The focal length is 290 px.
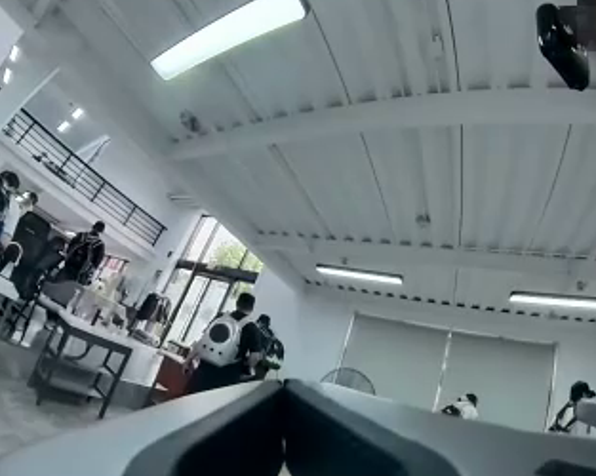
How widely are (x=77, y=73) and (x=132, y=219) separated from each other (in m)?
4.516

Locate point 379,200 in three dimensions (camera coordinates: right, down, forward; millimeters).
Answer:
(819, -371, 2826)

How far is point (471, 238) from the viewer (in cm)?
282.1

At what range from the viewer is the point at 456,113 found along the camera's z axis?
1566mm

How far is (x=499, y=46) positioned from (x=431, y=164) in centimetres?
105.3

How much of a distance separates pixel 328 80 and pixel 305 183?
1244 millimetres

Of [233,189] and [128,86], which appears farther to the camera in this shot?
[233,189]

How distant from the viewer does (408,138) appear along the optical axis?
81.31 inches

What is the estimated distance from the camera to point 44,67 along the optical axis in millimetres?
1773

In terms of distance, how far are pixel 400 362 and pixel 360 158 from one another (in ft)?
11.324

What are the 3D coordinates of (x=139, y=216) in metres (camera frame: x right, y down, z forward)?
(-3.585, -0.511, 5.977)

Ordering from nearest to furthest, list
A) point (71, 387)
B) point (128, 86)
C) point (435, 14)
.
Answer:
point (435, 14) → point (71, 387) → point (128, 86)

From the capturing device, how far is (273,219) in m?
3.885

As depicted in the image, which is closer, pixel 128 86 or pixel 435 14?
pixel 435 14

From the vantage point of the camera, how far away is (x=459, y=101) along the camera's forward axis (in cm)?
156.7

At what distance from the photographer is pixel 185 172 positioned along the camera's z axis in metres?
3.218

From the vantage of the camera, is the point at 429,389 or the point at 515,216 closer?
the point at 515,216

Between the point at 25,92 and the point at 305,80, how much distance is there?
236.9cm

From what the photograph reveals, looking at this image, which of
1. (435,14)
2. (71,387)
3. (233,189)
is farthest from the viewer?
(233,189)

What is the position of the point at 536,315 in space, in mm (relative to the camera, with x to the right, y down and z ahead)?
(3663, 1159, 3684)

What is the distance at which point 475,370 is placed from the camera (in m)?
3.825

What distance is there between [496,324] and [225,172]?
4.498 m

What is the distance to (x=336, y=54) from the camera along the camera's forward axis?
1659mm
